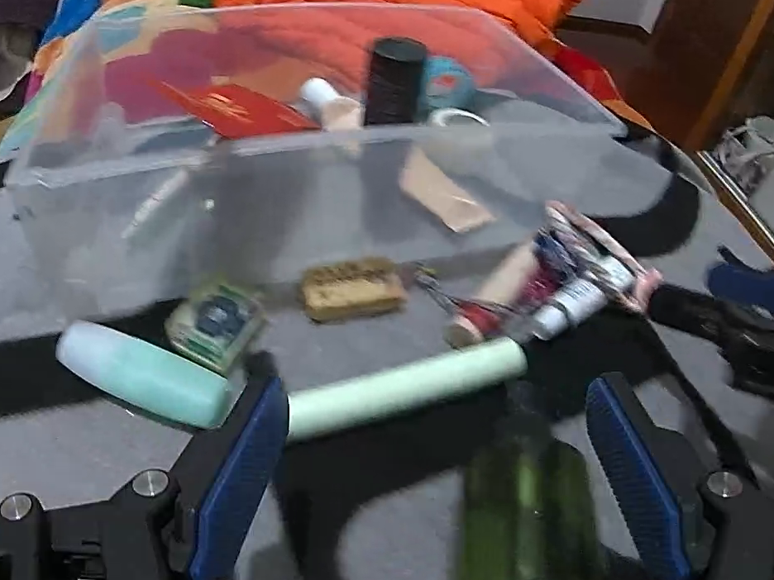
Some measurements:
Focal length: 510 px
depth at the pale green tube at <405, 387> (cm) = 17
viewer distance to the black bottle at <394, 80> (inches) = 8
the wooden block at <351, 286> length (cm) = 4
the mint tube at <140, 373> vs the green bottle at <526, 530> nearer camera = green bottle
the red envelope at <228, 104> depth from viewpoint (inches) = 8
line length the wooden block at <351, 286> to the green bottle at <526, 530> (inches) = 5
